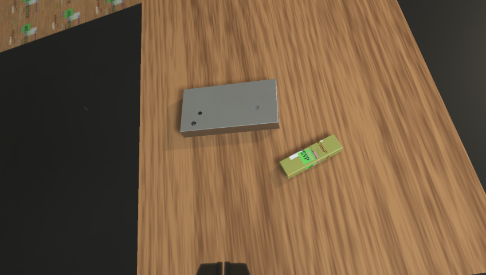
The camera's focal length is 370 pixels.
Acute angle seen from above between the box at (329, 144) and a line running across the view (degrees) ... 25
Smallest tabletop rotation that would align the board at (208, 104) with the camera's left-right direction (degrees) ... 0
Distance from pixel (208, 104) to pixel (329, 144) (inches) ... 6
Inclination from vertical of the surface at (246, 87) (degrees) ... 90
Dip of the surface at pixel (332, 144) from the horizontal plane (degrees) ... 0
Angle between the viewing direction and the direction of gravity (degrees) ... 29
